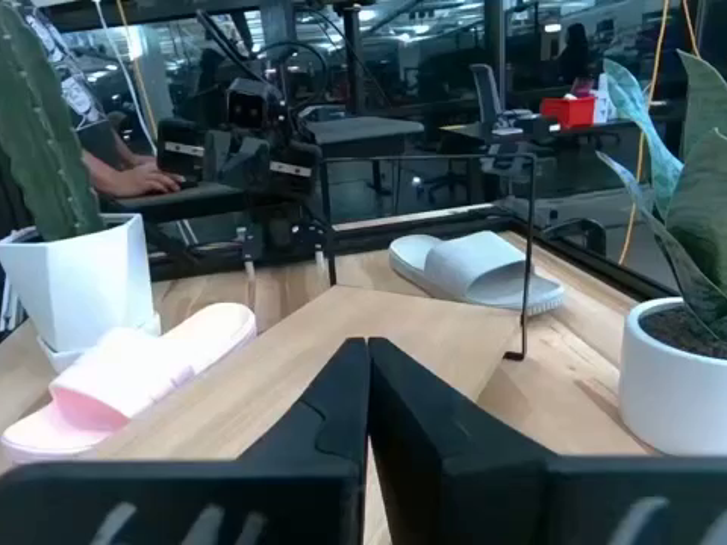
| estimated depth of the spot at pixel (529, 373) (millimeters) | 432 |
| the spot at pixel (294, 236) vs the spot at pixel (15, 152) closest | spot at pixel (15, 152) |
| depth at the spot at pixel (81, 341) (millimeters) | 474 |
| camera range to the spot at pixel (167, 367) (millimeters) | 388 |
